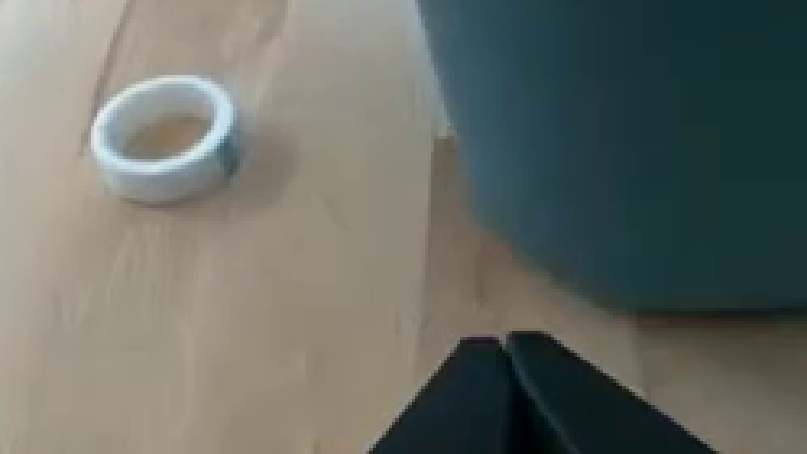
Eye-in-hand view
Input: I'm curious how wide the small hollow-centred roll at (x=166, y=98) is.
Output: Something like 0.036 metres.
Input: Quick one: depth of the small hollow-centred roll at (x=166, y=98)?
Output: It's about 0.270 metres away.
